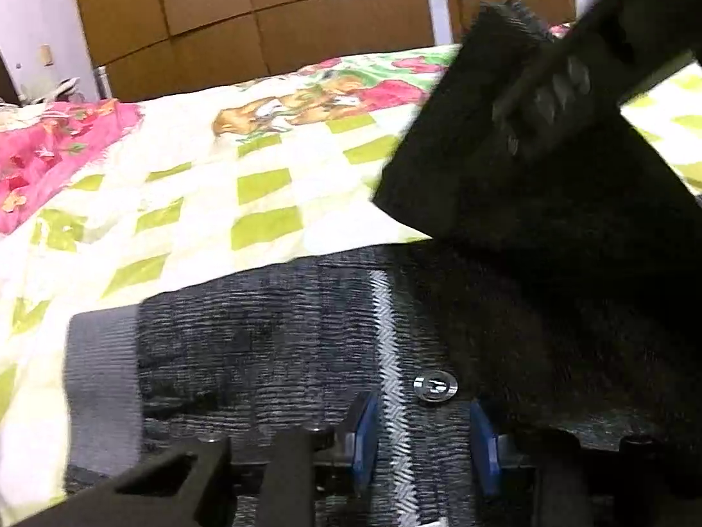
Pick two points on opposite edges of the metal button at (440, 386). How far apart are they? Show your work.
Physical span ≈ 1.6 cm
Edges: (413, 391), (457, 383)
Span in the image = √((457 - 413)² + (391 - 383)²) = 45 px
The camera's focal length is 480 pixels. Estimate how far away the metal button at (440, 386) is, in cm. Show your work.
Depth = focal length · physical span / span in the image = 480 · 1.6 / 45 = 17.1 cm
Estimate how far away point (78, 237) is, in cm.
37.6
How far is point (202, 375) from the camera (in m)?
0.176
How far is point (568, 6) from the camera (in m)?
2.728
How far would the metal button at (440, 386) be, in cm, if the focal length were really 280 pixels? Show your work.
Depth = focal length · physical span / span in the image = 280 · 1.6 / 45 = 10.0 cm
